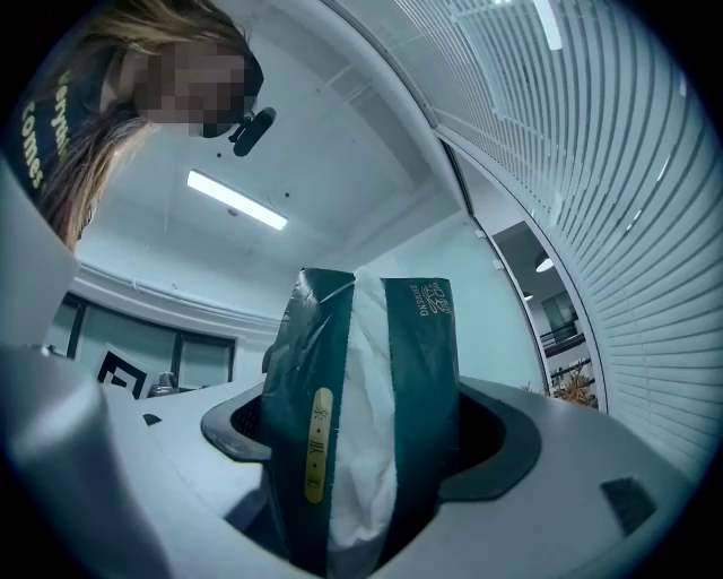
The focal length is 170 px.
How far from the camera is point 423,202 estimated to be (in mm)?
2202

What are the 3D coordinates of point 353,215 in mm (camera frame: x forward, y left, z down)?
(2766, 163, -1214)

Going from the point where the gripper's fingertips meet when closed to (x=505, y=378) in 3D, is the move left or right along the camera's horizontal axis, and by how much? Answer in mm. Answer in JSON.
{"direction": "right", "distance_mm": 1028}

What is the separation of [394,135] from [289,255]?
263.7 centimetres

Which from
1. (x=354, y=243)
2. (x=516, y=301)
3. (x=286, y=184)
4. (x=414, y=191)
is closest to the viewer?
(x=516, y=301)

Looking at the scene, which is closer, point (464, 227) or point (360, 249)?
point (464, 227)

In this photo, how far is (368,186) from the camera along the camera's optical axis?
2.362 metres

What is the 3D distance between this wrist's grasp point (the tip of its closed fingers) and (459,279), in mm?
1566

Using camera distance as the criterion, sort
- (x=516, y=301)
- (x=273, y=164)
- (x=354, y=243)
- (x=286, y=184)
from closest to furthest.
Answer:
(x=516, y=301), (x=273, y=164), (x=286, y=184), (x=354, y=243)

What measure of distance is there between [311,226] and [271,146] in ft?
4.292

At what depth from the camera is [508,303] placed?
1064 millimetres

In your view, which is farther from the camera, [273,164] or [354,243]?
[354,243]

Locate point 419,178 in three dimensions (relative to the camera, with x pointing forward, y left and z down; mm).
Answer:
(2328, -889, -1697)

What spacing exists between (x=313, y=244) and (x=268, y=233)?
0.821m

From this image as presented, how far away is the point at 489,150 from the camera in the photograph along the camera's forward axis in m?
0.464

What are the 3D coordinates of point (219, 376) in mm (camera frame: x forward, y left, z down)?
(2028, 2237, 1395)

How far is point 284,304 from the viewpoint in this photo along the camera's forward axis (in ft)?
9.876

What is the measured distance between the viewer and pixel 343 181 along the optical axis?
221.6 cm

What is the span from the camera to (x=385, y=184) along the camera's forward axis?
2390 mm

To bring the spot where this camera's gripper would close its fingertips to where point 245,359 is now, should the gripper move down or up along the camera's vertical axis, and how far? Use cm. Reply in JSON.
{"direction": "down", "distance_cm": 110.2}

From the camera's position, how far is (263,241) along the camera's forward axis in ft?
8.755

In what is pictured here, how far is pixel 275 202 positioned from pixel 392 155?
1788mm

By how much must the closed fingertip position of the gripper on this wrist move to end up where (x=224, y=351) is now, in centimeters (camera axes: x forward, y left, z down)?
(212.1, 223.7, 98.8)

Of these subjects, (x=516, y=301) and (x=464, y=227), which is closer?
(x=516, y=301)

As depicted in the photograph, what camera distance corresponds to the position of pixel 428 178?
2.244 metres

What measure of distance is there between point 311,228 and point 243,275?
140.6cm

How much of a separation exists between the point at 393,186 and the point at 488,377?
8.840 ft
